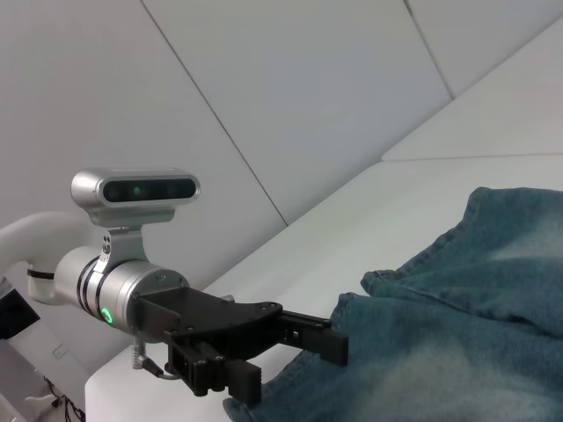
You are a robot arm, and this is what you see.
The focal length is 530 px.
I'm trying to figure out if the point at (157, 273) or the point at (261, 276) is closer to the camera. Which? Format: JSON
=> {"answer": "point at (157, 273)"}
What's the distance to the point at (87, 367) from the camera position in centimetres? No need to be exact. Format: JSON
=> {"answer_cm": 80}
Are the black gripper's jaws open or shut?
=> The black gripper's jaws are open.
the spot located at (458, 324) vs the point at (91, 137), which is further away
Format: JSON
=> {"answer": "point at (91, 137)"}
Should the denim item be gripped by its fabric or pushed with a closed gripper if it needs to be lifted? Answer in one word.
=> Gripped
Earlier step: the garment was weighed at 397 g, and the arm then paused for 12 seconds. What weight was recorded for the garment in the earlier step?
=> 397 g
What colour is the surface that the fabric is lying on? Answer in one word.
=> White
